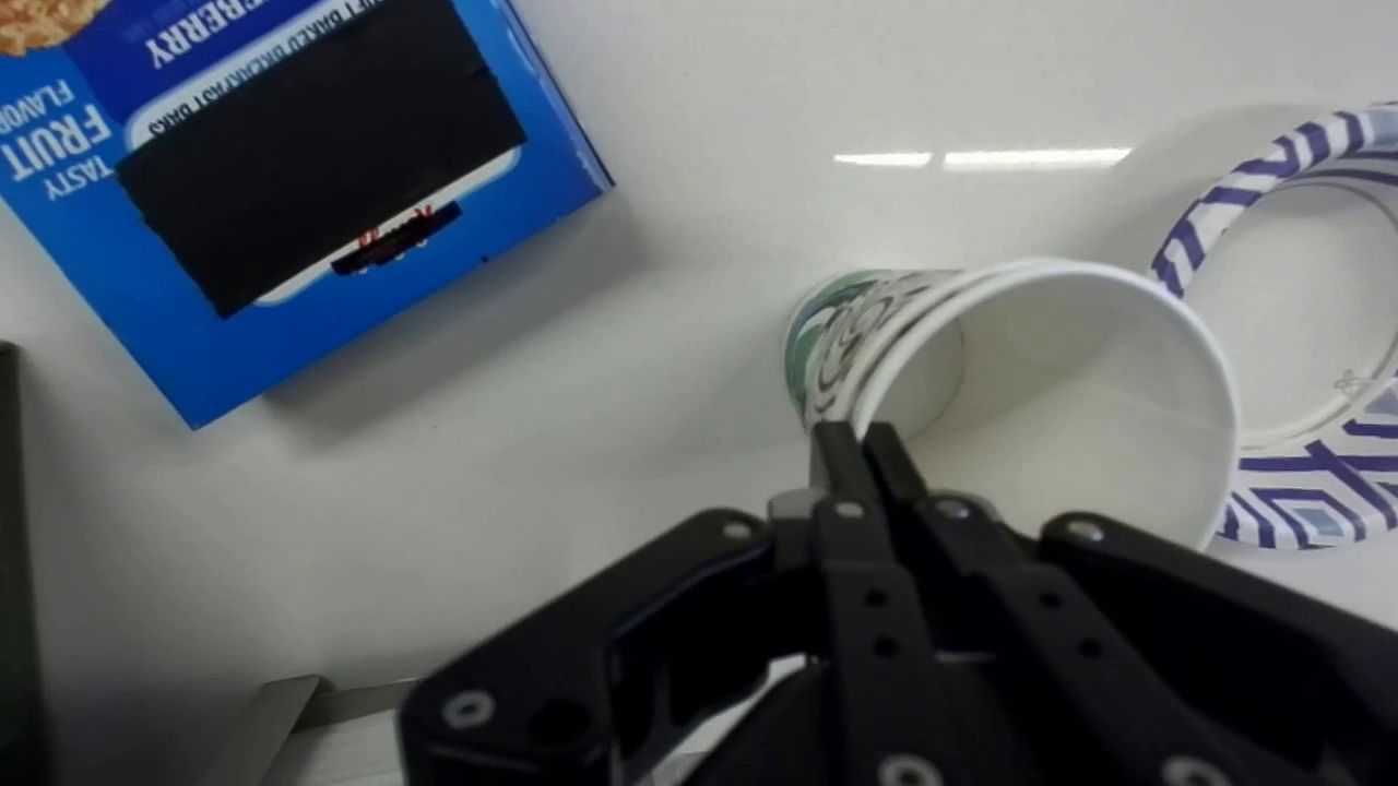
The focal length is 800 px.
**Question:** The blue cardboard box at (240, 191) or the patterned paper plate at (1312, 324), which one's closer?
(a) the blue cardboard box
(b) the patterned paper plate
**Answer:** a

